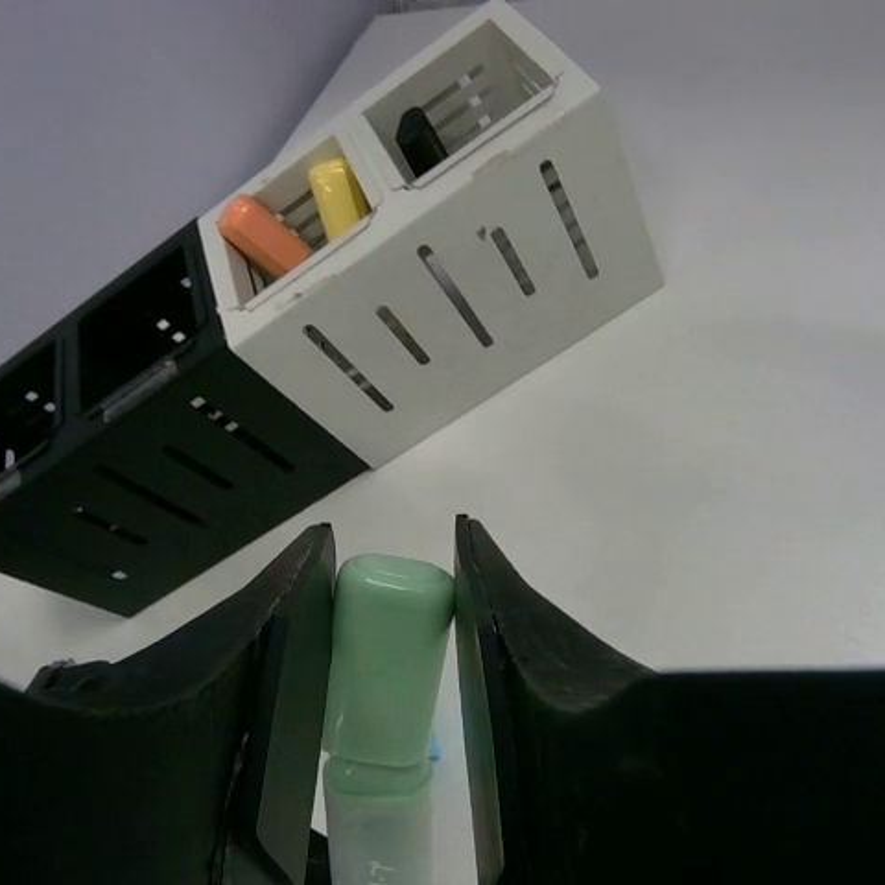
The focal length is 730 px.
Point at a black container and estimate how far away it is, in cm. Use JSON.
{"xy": [124, 452], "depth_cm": 35.1}
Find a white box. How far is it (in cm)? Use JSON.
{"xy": [386, 349], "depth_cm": 35.2}
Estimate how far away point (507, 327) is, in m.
0.367
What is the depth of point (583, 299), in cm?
37.0
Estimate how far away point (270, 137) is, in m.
0.661
